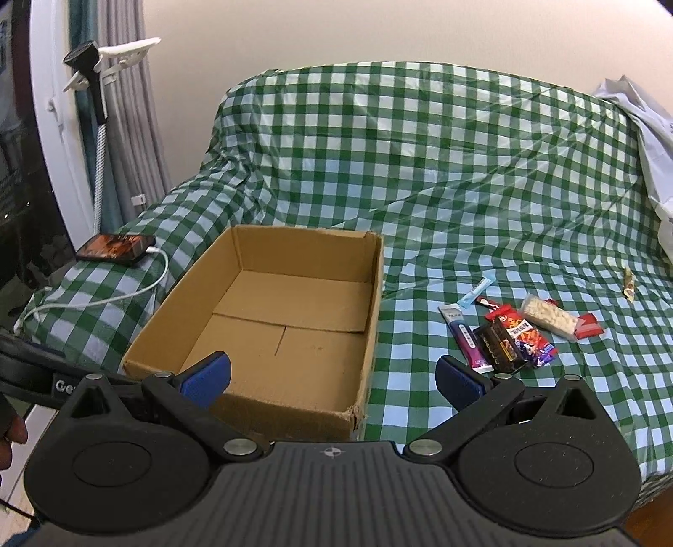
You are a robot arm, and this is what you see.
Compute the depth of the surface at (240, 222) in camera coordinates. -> approx. 70.6 centimeters
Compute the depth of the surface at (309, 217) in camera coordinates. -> approx. 77.4 centimeters
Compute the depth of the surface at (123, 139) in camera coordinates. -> approx. 69.7 centimeters
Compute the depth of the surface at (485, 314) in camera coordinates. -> approx. 52.3 centimeters
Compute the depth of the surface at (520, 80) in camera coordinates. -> approx. 56.6 centimeters
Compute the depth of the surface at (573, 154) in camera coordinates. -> approx. 58.4 centimeters
